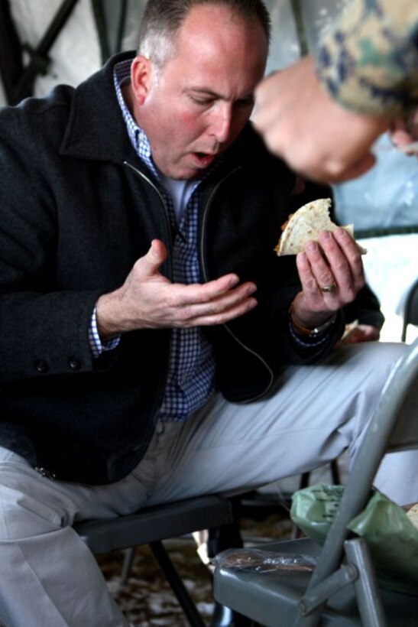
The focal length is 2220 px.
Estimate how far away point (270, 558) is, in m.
2.811
